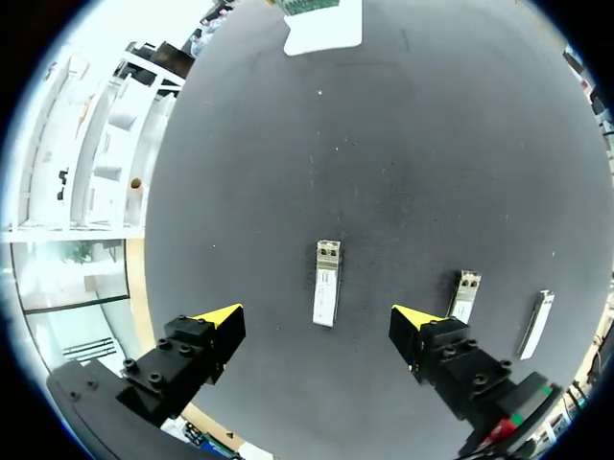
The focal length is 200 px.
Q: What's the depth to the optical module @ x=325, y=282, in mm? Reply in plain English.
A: The optical module @ x=325, y=282 lies at roughly 128 mm from the camera.
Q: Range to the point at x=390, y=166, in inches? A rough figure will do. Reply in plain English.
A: The estimated depth of the point at x=390, y=166 from the camera is 5 in.
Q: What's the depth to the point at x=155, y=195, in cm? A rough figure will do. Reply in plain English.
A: The distance between the lens and the point at x=155, y=195 is 22 cm.
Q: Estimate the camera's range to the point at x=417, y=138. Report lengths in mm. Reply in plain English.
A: Looking through the camera, the point at x=417, y=138 is about 112 mm away.
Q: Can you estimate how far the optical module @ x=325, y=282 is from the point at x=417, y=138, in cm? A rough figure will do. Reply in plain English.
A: As the crow flies, the point at x=417, y=138 to the optical module @ x=325, y=282 is 11 cm.
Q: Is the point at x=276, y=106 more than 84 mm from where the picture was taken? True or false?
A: True
